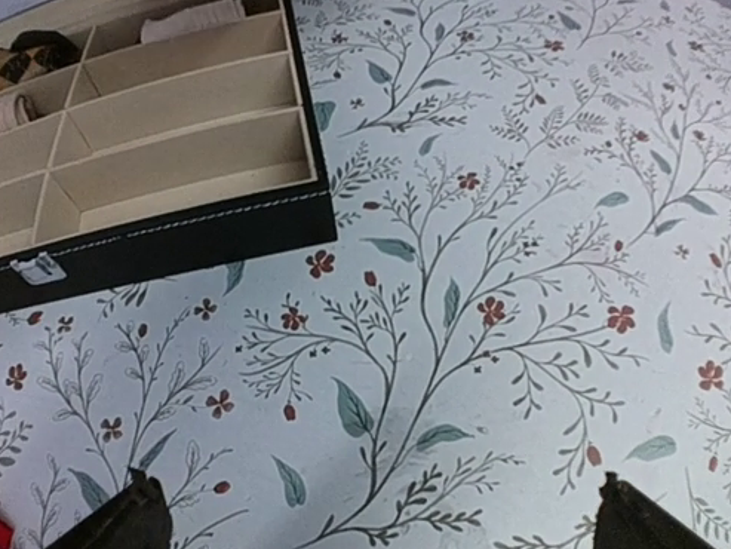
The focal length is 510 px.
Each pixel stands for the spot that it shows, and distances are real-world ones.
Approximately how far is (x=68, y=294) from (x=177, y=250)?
0.276 ft

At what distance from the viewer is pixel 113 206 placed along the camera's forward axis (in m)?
0.300

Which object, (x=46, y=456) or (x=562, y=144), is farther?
(x=562, y=144)

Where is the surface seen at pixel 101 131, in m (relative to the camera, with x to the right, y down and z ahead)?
(-0.185, -0.098, 0.311)

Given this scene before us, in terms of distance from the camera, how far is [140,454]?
0.227m

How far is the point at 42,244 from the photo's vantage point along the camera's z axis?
236mm

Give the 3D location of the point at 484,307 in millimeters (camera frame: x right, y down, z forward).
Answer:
(62, 18, 260)

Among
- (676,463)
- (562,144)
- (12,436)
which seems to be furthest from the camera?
(562,144)

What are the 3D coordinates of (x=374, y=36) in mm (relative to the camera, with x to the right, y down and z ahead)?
(7, -197, 388)

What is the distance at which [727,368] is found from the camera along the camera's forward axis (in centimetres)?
23.0

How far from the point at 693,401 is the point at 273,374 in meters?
0.221

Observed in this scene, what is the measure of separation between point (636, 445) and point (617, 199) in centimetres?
15.5

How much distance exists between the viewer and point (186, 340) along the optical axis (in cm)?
25.8

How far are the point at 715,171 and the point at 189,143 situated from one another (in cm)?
35.8

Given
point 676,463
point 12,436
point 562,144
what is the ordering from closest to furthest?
1. point 676,463
2. point 12,436
3. point 562,144

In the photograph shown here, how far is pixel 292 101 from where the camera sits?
12.83 inches

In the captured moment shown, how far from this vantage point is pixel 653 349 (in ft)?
0.789

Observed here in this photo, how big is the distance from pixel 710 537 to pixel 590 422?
0.092 meters

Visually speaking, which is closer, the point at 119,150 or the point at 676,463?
the point at 676,463

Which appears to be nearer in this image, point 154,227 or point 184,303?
point 154,227

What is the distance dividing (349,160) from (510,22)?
0.217 m

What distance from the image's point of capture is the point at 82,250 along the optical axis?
239 millimetres

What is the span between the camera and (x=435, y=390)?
0.783ft
